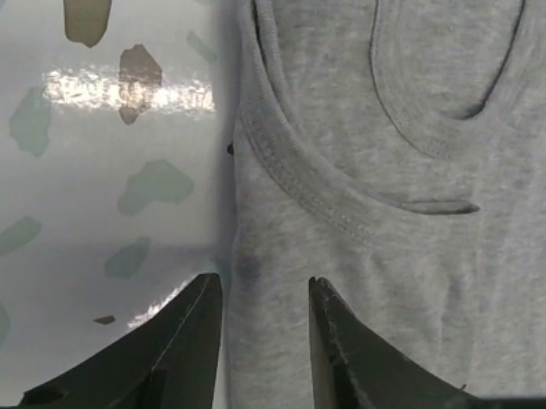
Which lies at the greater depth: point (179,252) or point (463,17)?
Point (463,17) is the more distant one.

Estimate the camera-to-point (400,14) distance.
Roughly 0.180 meters from the viewpoint.

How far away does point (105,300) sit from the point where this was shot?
About 0.155 meters.

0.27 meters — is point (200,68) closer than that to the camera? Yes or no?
Yes

